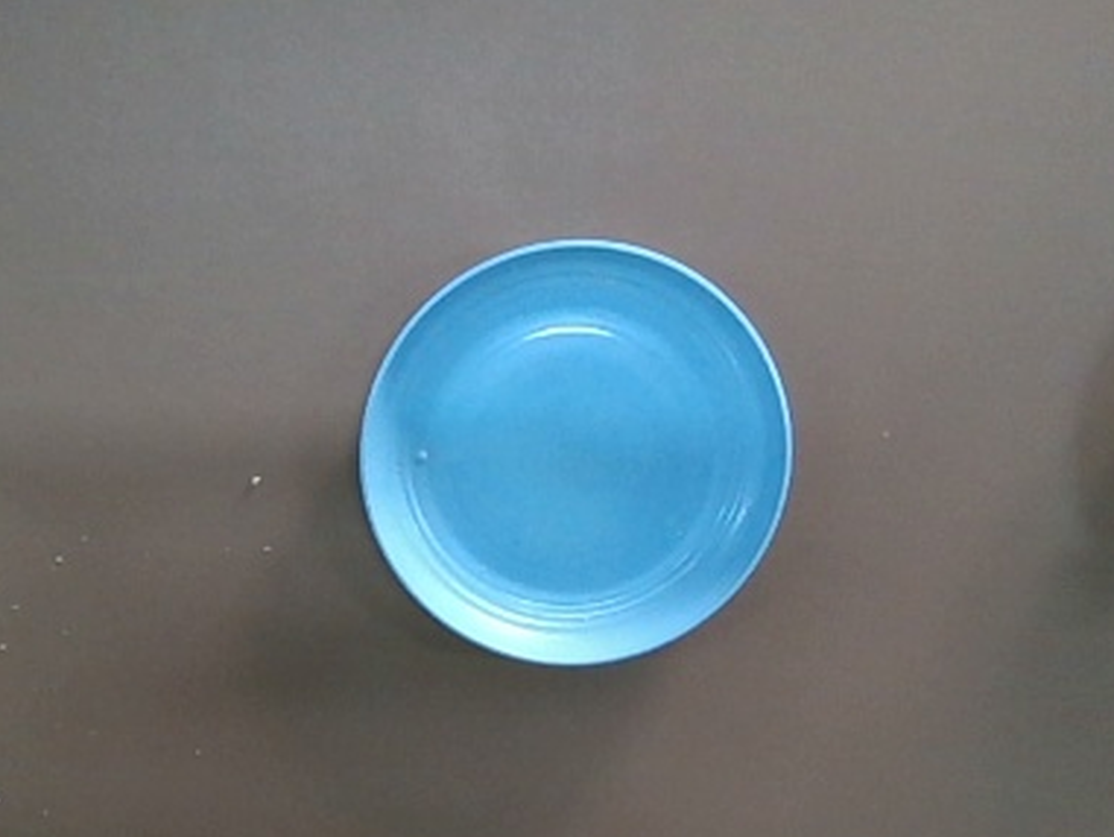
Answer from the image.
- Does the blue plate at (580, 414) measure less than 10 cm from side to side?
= No.
